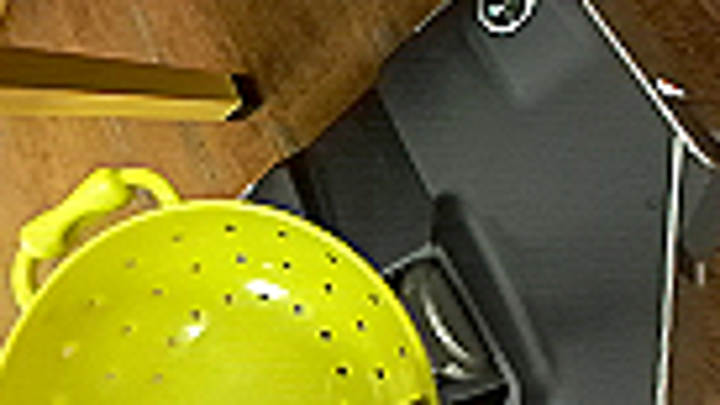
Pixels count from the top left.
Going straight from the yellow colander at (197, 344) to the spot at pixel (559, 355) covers 393 mm.
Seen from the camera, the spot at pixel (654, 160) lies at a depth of 398 mm.
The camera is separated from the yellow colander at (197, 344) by 146 mm.
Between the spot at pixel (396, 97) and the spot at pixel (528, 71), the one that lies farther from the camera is the spot at pixel (396, 97).
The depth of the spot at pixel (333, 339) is 145 mm.
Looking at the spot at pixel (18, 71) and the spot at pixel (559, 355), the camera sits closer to the spot at pixel (559, 355).
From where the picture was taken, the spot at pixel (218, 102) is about 983 mm away.
